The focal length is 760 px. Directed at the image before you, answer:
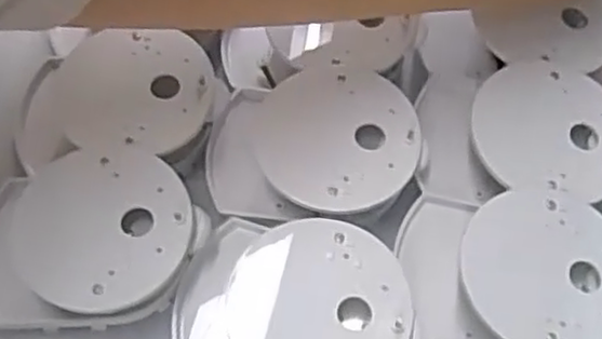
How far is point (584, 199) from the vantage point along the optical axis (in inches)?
11.39

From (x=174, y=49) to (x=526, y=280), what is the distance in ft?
0.54

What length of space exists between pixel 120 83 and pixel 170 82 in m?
0.02

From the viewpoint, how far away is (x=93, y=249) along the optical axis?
0.27m

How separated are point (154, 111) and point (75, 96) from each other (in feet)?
0.11

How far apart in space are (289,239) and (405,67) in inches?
3.92

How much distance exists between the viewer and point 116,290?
263mm

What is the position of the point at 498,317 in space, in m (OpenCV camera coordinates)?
(0.068, 0.051, 0.261)

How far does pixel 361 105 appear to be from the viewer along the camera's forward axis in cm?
30.2

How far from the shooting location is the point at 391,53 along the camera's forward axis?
31.3cm

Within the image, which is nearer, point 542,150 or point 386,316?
point 386,316

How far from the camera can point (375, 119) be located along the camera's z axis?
11.78 inches

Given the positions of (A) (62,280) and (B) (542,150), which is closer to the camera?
(A) (62,280)

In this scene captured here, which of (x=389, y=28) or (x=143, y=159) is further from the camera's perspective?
(x=389, y=28)

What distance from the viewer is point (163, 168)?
28.4 cm

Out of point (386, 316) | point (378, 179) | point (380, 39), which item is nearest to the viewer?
point (386, 316)

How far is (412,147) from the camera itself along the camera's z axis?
0.29 metres

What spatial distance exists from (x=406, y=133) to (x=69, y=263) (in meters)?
0.14

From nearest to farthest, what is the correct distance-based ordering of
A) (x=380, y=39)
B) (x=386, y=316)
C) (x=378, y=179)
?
(x=386, y=316), (x=378, y=179), (x=380, y=39)

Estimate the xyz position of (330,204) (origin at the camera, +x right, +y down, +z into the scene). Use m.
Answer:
(0.011, 0.013, 0.282)

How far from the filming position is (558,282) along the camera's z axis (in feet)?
0.89

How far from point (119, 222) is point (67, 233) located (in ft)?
0.06

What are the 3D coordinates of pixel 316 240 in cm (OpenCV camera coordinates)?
(0.5, 2.6, 27.5)
